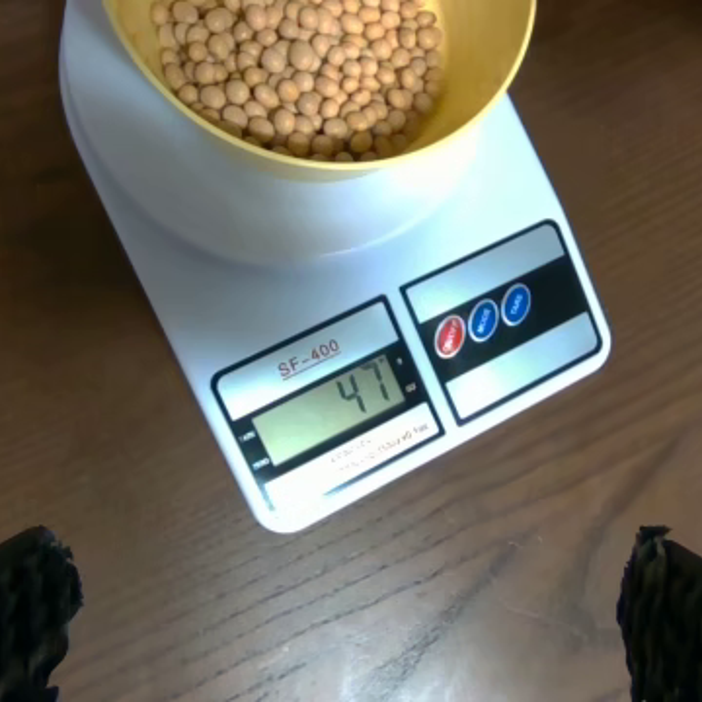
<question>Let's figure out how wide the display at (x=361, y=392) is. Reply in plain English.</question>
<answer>The real width of the display at (x=361, y=392) is roughly 18mm.</answer>
